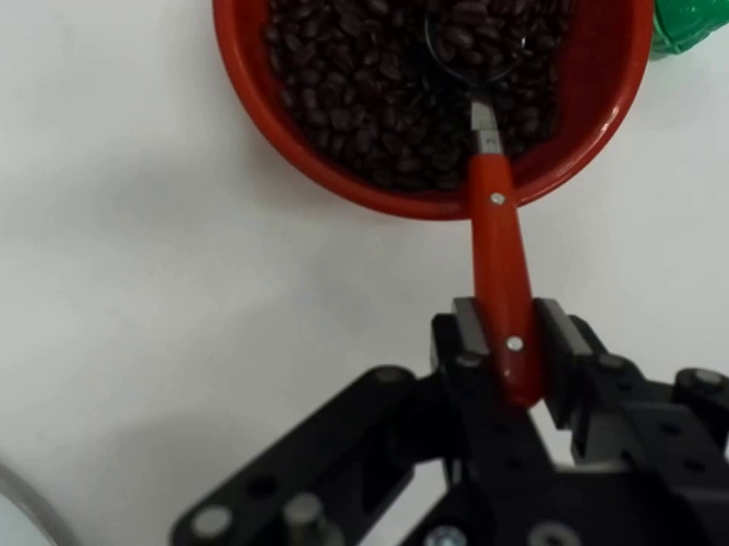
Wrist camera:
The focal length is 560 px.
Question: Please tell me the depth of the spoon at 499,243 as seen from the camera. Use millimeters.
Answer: 161 millimetres.

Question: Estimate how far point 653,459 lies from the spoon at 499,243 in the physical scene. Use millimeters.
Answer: 84 millimetres.

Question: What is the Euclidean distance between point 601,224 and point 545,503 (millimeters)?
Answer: 212 millimetres.

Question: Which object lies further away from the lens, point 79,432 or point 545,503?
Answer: Point 79,432.

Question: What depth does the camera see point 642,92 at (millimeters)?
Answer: 265 millimetres.

